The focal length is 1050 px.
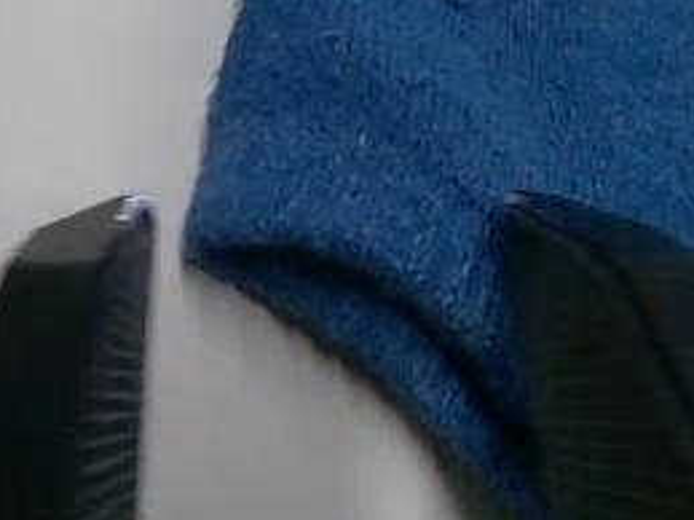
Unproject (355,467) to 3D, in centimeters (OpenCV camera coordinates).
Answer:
(0.0, 1.9, 10.1)

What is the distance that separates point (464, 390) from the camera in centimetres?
10.0

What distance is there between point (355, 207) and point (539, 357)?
0.021 meters

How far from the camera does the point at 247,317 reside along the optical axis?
0.332 feet

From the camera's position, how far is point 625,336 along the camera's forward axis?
0.245ft

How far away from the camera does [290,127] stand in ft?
0.328

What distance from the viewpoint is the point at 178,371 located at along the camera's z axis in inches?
3.87

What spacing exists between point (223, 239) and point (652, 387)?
0.043 m

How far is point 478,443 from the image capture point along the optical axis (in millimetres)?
102

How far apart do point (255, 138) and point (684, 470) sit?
0.050 meters

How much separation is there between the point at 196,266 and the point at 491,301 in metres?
0.028

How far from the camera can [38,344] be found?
0.231 ft

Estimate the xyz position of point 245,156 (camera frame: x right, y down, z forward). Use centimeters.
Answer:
(-1.0, -1.0, 10.0)

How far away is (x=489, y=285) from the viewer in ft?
0.323

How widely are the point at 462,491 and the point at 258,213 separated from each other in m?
0.034

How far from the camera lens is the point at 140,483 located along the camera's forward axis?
0.093 metres

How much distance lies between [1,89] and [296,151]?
0.101 feet

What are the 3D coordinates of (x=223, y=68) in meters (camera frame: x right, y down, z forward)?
(-0.013, -0.020, 0.109)
